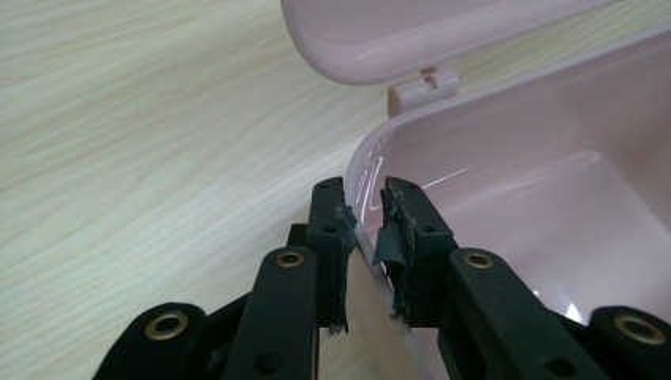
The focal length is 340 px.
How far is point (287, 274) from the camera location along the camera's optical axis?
67 millimetres

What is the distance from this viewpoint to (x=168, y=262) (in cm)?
20.3

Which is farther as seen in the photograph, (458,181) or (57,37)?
(57,37)

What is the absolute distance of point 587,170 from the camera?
24.1cm

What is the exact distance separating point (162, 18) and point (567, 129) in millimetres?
309

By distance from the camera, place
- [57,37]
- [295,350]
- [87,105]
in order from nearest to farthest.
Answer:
[295,350], [87,105], [57,37]

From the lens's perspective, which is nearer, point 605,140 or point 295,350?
point 295,350

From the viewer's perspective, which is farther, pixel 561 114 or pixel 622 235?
pixel 622 235

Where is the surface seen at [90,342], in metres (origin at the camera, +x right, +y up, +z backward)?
(-0.132, -0.083, -0.184)

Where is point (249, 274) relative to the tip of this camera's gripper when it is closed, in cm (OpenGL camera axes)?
(-6.0, -4.2, -8.9)

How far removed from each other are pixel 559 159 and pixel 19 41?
407 millimetres

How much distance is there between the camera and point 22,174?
21.8 cm

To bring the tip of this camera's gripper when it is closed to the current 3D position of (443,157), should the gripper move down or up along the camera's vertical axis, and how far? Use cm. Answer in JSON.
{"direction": "up", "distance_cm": 2.4}

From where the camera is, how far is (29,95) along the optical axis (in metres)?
0.241

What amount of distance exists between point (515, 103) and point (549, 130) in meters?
0.065

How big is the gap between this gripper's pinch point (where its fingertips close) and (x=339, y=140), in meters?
0.134

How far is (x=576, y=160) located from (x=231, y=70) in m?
0.260

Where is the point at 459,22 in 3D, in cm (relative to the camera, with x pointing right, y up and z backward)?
(3.8, 5.1, -10.5)

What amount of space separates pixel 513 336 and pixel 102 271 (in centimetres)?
22.1

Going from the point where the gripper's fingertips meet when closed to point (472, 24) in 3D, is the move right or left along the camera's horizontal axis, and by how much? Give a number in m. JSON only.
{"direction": "right", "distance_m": 0.033}

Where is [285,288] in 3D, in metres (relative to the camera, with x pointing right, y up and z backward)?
(-0.009, -0.018, -0.062)

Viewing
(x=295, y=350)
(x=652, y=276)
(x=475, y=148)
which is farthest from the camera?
(x=652, y=276)

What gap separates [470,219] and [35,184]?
280 mm

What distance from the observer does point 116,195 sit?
0.709 ft

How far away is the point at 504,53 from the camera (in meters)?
0.282

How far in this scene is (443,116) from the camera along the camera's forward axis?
130mm

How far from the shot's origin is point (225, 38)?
271mm
